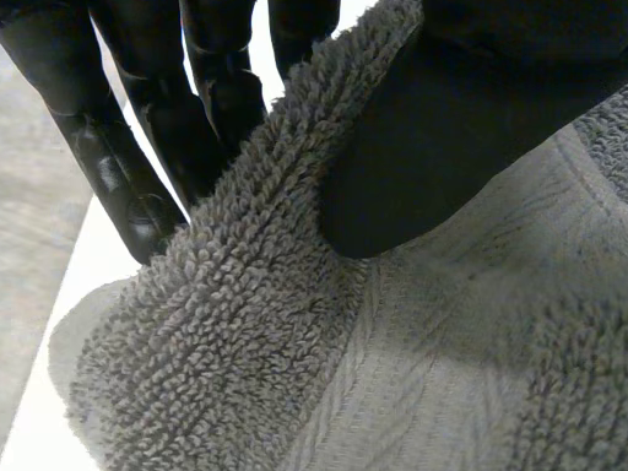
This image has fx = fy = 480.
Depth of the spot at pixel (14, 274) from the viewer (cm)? Roughly 55.2 cm.
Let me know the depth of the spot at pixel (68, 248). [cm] It's roughly 59.8 cm from the lens.
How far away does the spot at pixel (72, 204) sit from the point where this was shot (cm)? Roughly 60.9 cm from the viewpoint.
